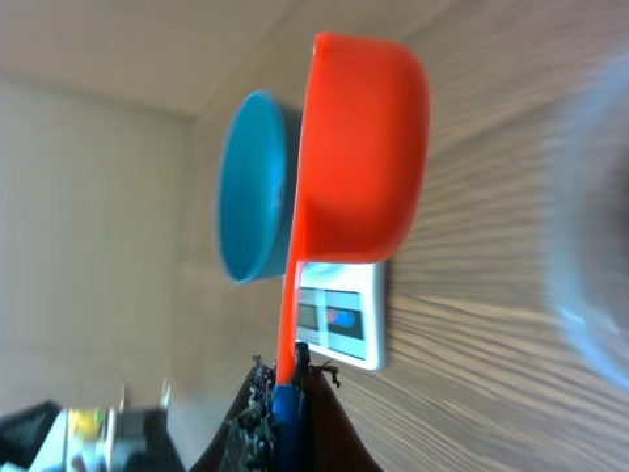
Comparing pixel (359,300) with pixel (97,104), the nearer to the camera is pixel (359,300).
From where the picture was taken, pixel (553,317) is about 23.1 centimeters away.
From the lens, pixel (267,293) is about 56.8 centimeters away.
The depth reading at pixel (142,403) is 106.9 centimeters.
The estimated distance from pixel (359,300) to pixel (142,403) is 94.0 centimeters.
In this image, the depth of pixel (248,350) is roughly 61.1 centimeters.
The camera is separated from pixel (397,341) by 33.8 centimeters.
